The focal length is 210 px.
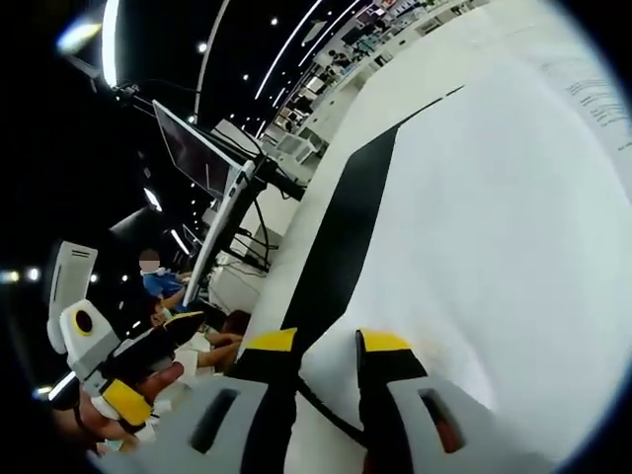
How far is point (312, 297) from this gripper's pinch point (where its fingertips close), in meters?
0.077

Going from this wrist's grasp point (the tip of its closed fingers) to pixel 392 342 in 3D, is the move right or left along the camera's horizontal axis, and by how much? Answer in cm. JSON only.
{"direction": "right", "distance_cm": 3.0}

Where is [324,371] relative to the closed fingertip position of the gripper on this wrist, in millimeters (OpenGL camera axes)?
(-4, -33, -6)

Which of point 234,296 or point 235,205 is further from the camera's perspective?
point 234,296

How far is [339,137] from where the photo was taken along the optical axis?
477 millimetres

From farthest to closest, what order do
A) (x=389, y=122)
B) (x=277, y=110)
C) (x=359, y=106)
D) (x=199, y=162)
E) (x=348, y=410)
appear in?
1. (x=277, y=110)
2. (x=359, y=106)
3. (x=199, y=162)
4. (x=389, y=122)
5. (x=348, y=410)

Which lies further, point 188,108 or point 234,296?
point 188,108

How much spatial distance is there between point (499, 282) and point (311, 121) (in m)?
2.909

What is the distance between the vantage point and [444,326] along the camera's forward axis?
0.260 ft

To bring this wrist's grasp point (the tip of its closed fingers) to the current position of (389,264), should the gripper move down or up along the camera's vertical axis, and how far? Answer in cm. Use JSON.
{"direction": "up", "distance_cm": 4.7}

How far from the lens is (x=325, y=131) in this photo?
7.897ft

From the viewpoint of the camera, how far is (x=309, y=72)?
12.897 ft

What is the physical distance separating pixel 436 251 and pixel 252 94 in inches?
221.70

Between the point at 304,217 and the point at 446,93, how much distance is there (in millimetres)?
295

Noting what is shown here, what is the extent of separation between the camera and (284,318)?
0.746ft

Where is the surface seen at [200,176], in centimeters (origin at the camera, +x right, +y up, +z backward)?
(-31.8, 17.0, -45.2)

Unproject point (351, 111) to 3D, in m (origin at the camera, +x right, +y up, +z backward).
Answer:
(0.085, 0.414, -0.564)

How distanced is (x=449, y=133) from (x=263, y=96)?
217.75 inches

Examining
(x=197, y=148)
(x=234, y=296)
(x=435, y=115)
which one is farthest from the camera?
(x=234, y=296)

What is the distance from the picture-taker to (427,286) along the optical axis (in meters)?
0.100

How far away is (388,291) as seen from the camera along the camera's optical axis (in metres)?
0.123

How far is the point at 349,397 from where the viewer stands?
9.9cm

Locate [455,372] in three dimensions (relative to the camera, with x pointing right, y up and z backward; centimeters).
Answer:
(5.5, -5.5, -6.1)

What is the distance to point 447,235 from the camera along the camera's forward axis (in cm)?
10.3

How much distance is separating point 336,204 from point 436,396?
24.6 cm

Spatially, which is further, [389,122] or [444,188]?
[389,122]

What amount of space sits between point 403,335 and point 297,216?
0.336m
